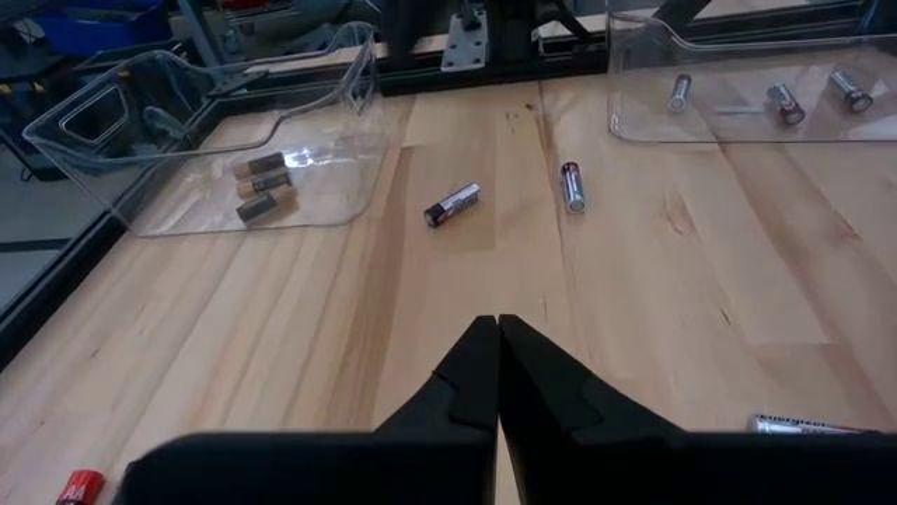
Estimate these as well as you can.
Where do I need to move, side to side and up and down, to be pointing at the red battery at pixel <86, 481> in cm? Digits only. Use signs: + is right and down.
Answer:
[-19.9, +13.3]
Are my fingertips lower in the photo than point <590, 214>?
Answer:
yes
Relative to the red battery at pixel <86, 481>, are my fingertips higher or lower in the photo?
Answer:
higher
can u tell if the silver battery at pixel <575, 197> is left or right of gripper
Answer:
right
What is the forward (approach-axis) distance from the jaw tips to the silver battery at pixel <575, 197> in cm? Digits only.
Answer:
23.5
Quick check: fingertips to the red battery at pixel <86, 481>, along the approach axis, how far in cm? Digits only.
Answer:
8.1
